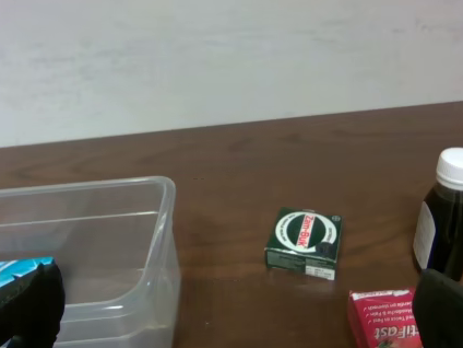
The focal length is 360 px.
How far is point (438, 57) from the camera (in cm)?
56.9
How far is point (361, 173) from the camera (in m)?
0.444
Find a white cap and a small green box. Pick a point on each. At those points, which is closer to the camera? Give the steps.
White cap: pixel (461, 169), depth ≈ 24.7 cm
Small green box: pixel (305, 236), depth ≈ 32.2 cm
Depths: 24.7 < 32.2
Closer: white cap
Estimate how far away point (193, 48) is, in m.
0.546
